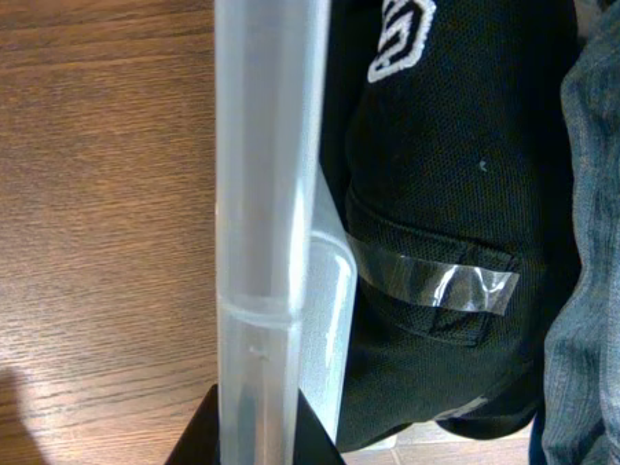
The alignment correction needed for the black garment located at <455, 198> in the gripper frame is 2 inches right and 1 inch up.
